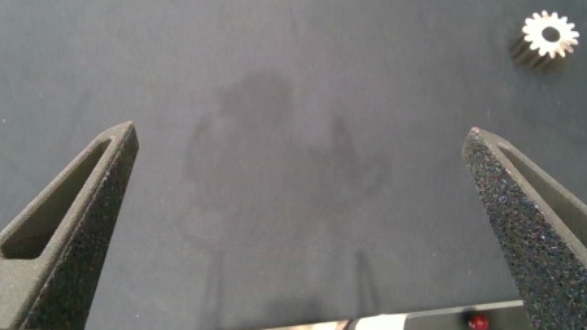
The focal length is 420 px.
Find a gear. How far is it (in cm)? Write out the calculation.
Position in the image: (547, 40)
Opposite edges: (532, 66), (559, 17)
Span in pixels = sqrt((559 - 532)^2 + (66 - 17)^2) = 56 px
True span: about 4.3 cm
Depth = focal length * true span / span in pixels = 420 * 4.3 / 56 = 32.2 cm
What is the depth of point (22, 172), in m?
0.349
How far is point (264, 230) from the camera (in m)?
0.329
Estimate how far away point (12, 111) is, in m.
0.367
